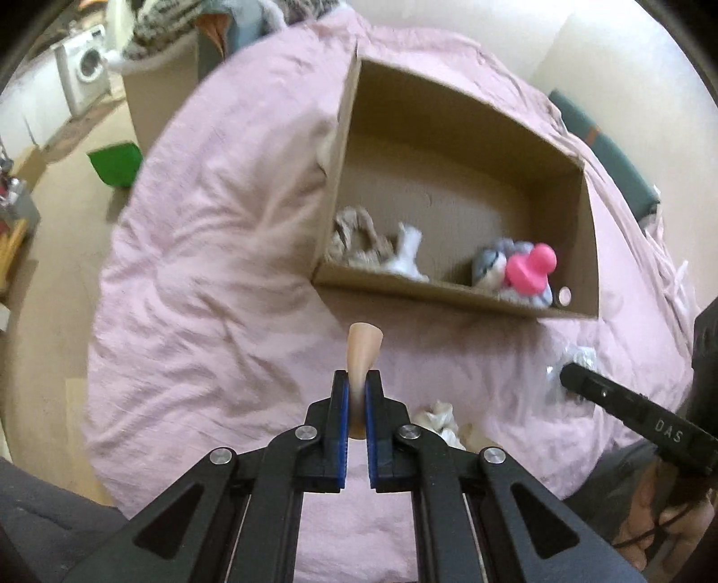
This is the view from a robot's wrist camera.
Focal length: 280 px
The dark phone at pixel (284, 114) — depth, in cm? I can't spot any dark phone.
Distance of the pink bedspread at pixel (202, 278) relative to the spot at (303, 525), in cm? 20.2 cm
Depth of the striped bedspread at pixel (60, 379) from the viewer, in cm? There isn't a striped bedspread in this view.
